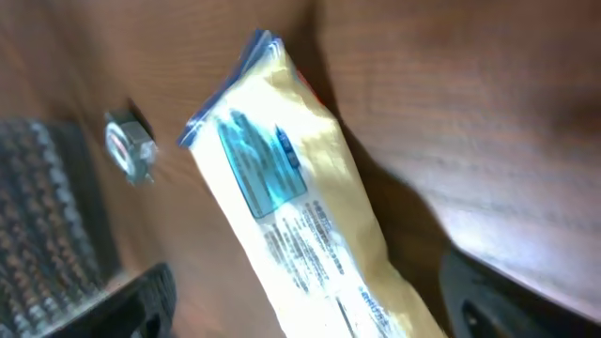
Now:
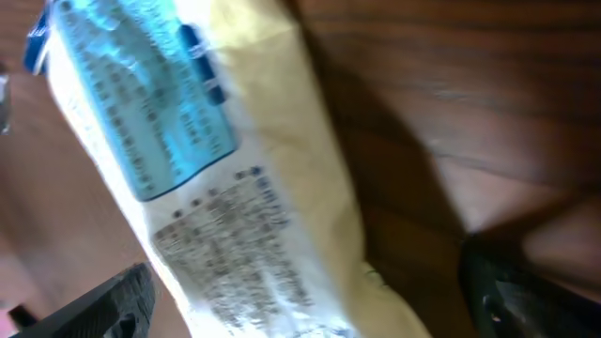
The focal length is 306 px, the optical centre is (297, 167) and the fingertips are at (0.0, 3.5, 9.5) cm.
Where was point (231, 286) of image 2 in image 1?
[303, 264]
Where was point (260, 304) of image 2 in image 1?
[319, 274]
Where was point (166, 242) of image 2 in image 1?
[269, 240]
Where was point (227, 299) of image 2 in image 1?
[301, 272]
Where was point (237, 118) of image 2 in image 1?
[305, 175]
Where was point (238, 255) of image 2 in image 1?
[306, 246]
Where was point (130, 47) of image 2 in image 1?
[249, 141]
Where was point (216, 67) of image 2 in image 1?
[293, 146]
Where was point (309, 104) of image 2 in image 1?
[346, 168]
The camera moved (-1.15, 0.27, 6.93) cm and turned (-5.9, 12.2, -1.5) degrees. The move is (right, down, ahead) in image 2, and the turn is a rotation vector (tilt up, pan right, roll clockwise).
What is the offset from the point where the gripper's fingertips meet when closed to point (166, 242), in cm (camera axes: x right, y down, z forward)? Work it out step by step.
In image 1: (269, 240)
Lens distortion: small
Corrected for the turn = (269, 240) rotated by (5.9, -12.2, 1.5) degrees = (201, 208)
Disparity in x = 201 − 166 = 35 px
Pixels from centre = 201 − 297 = -96 px
Depth = (focal length × move right − pixels from centre × move ahead) / disparity = (306 × (-1.15) − (-96) × 6.93) / 35 = (-351.9 − (-665.28)) / 35 = 313.38 / 35 = 9.0 cm
Right of the camera = (x − centre x) × depth / focal length = (166 − 297) × 9.0 / 306 = -3.9 cm
Down from the camera = (y − centre y) × depth / focal length = (242 − 167) × 9.0 / 306 = 2.2 cm
Offset = (right, down, depth) − fingertips = (-3.9, 2.2, 9.0) − (0.0, 3.5, 9.5) = (-3.9, -1.3, -0.5) cm
If I closed now, would that point be between the fingertips? maybe
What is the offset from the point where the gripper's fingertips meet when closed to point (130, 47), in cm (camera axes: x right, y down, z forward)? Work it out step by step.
In image 1: (249, 141)
Lens distortion: small
Corrected for the turn = (249, 141) rotated by (5.9, -12.2, 1.5) degrees = (179, 104)
Disparity in y = 104 − 47 = 57 px
Pixels from centre = 104 − 167 = -63 px
Depth = (focal length × move down − pixels from centre × move ahead) / disparity = (306 × 0.27 − (-63) × 6.93) / 57 = (82.62 − (-436.59)) / 57 = 519.21 / 57 = 9.1 cm
Right of the camera = (x − centre x) × depth / focal length = (130 − 297) × 9.1 / 306 = -5.0 cm
Down from the camera = (y − centre y) × depth / focal length = (47 − 167) × 9.1 / 306 = -3.6 cm
Offset = (right, down, depth) − fingertips = (-5.0, -3.6, 9.1) − (0.0, 3.5, 9.5) = (-5.0, -7.1, -0.4) cm
If I closed now, would that point be between the fingertips? no
